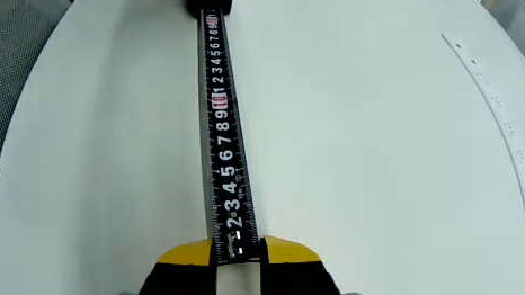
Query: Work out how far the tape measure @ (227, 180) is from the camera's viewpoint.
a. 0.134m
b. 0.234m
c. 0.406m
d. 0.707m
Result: a.
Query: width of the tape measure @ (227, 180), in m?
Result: 0.026m
